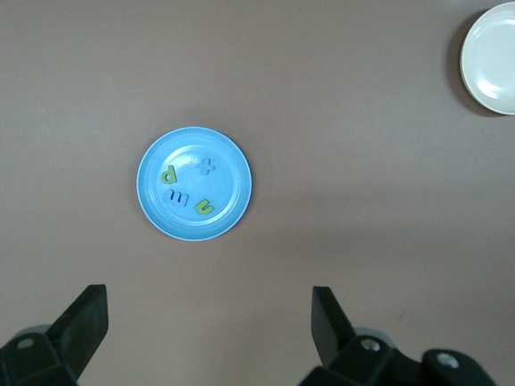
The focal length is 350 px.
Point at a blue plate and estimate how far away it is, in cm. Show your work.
Position in the image: (230, 179)
Edges: (136, 184), (252, 184)
Size in the image = 252 − 136 = 116 px
Real size ≈ 20.1 cm
Distance from the camera = focal length × real size / size in the image = 350 × 20.1 / 116 = 60.6 cm
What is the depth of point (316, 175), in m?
0.638
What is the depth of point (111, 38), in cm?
61.0
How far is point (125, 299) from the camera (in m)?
0.636
